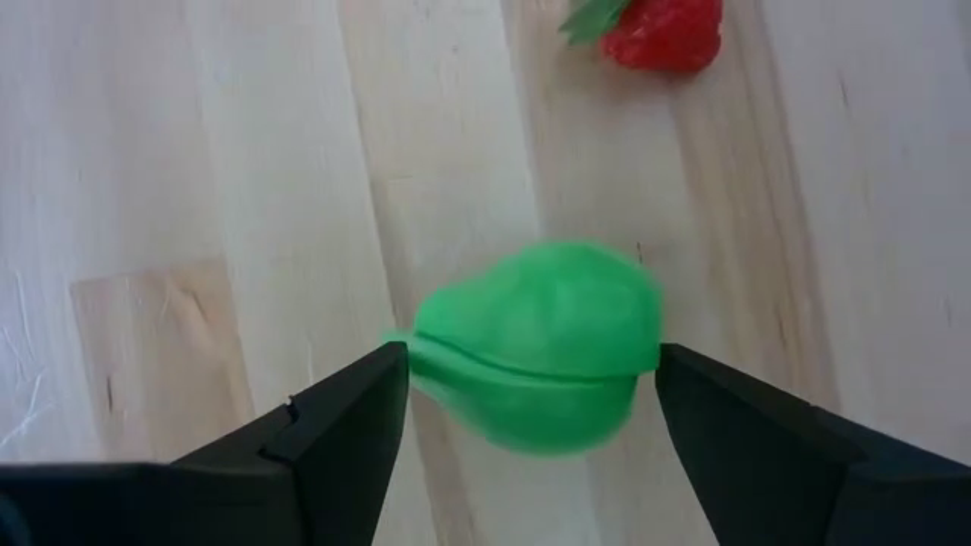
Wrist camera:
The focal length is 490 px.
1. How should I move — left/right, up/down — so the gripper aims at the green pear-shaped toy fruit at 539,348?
0.001 m right and 0.004 m up, roughly.
